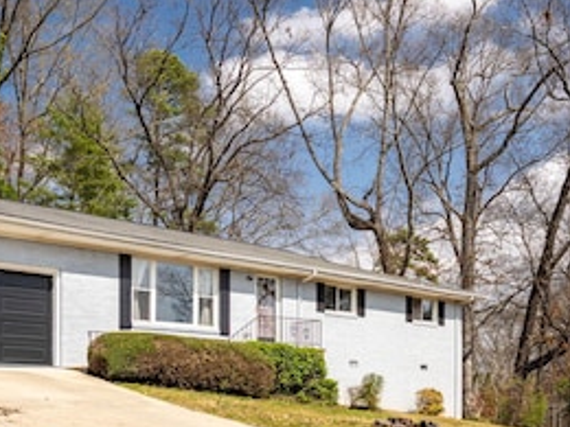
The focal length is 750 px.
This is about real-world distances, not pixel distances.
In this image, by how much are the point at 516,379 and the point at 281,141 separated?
12.9 m

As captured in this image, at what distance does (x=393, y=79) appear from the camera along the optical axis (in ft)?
97.6

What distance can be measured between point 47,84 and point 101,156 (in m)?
3.76

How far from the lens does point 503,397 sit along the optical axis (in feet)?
83.1

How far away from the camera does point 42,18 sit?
26745 millimetres

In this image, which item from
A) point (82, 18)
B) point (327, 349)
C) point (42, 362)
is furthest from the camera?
point (82, 18)

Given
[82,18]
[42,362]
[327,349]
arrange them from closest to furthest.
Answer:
1. [42,362]
2. [327,349]
3. [82,18]

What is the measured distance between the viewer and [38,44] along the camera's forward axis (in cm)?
2756

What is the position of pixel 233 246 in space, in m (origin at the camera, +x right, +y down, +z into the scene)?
(-1.28, 0.85, 18.49)

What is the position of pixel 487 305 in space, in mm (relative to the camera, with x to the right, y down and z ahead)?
(8561, 3948, 31607)

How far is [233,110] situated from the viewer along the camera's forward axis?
29.6 m

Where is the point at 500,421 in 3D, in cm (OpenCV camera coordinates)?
(727, 703, 2473)

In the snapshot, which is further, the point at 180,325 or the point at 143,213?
the point at 143,213

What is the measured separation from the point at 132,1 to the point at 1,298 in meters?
18.0

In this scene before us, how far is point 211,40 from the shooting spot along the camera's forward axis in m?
29.6

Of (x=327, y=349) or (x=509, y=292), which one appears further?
(x=509, y=292)

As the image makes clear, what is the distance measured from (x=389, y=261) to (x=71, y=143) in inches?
496

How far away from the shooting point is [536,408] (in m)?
24.5

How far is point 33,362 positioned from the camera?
44.3 feet

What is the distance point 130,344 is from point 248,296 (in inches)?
189

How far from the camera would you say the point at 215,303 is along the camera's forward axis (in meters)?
16.6

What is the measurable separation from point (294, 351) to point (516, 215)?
57.1ft

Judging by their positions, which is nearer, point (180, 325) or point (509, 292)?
point (180, 325)
